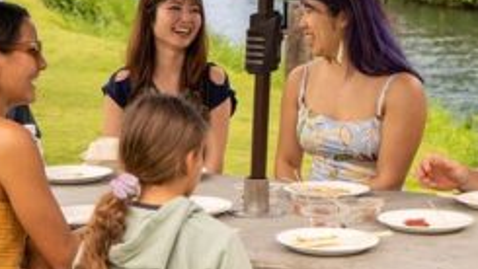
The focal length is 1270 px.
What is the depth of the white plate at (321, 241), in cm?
301.0
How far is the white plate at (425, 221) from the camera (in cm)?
324.0
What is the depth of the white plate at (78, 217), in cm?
333.9
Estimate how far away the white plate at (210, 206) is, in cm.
340.8
